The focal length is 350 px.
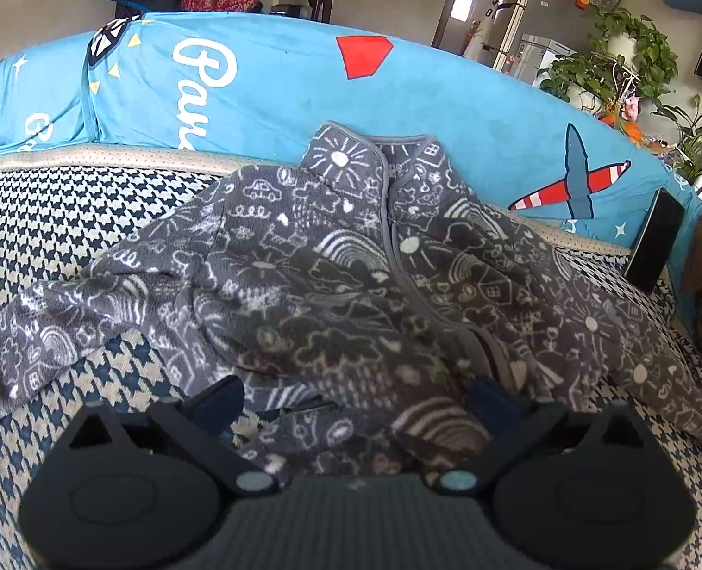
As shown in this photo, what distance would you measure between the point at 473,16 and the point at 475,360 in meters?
4.44

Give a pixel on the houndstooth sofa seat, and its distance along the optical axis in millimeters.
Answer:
[70,219], 260 millimeters

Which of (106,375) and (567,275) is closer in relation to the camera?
(106,375)

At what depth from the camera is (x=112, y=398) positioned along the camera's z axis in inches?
7.02

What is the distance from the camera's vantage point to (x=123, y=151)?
0.32m

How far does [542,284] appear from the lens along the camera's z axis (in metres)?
0.28

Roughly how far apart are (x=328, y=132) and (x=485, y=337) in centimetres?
23.5

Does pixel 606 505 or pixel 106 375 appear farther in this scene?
pixel 106 375

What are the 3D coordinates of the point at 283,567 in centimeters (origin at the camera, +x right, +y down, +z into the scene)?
(-1.0, 4.1, 3.7)

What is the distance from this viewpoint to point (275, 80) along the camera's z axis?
12.45 inches

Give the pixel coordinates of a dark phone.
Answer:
(653,243)

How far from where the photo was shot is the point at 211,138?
346 millimetres

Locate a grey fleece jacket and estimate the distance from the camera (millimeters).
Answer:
[338,266], 262 millimeters

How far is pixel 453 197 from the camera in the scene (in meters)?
0.32

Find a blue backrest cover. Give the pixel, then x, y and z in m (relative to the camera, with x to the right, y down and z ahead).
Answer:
(278, 86), at (-0.077, -0.213, 0.320)

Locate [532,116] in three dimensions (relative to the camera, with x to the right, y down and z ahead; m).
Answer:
(0.213, -0.201, 0.332)

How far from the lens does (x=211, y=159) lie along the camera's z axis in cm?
33.4

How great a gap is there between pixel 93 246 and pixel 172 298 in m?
0.14

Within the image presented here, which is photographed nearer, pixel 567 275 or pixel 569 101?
pixel 567 275

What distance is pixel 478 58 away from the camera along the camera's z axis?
6.736 ft

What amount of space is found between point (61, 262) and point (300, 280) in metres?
0.23
